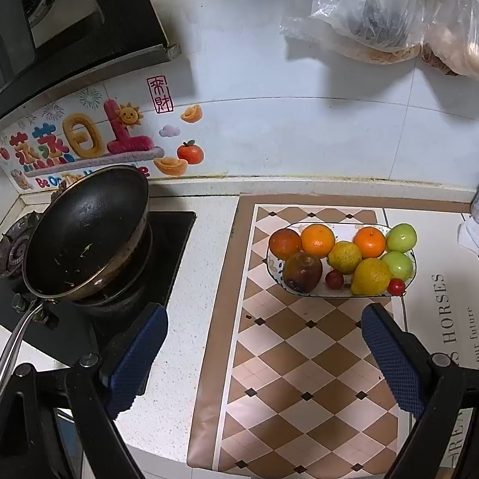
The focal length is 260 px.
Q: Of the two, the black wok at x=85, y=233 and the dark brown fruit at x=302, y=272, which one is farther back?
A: Between the black wok at x=85, y=233 and the dark brown fruit at x=302, y=272, the one lying at greater depth is the black wok.
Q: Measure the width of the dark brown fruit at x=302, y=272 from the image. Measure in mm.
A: From the image, the width of the dark brown fruit at x=302, y=272 is estimated at 62 mm.
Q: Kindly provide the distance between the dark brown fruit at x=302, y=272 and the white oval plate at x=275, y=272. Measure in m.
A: The segment joining the dark brown fruit at x=302, y=272 and the white oval plate at x=275, y=272 has a length of 0.062 m.
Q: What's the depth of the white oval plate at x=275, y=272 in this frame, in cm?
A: The estimated depth of the white oval plate at x=275, y=272 from the camera is 44.8 cm.
